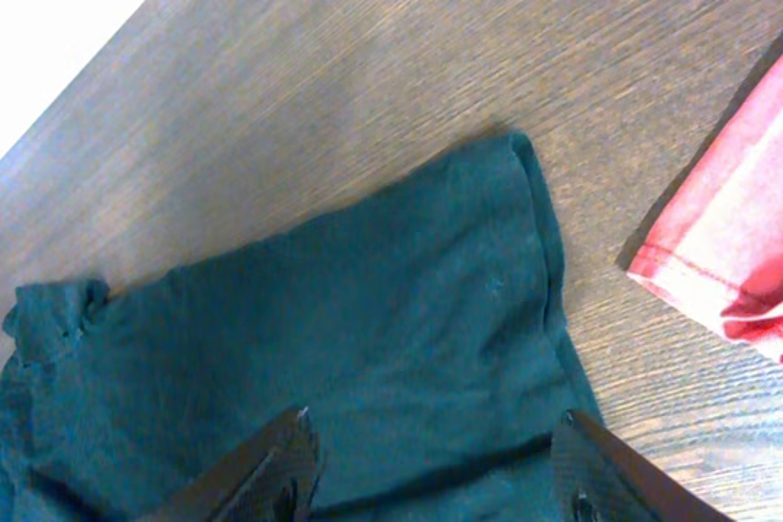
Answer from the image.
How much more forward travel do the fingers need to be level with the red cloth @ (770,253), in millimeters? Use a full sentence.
For the fingertips to be even with the red cloth @ (770,253), the arm must advance 103mm.
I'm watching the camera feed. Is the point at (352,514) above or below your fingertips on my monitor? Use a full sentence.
In the 2D image, the point at (352,514) is below the fingertips.
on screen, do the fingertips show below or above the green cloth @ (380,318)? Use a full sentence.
In the frame, the fingertips are below the green cloth @ (380,318).
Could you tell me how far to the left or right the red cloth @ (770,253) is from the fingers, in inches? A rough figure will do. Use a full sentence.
Taken left-right from the claw, the red cloth @ (770,253) is located 5in to the right.
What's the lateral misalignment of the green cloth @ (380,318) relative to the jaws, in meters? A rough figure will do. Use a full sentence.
Lining my fingers up with the green cloth @ (380,318) takes a sideways move of 0.03m to the left.
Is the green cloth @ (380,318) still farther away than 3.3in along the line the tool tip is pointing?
Yes.
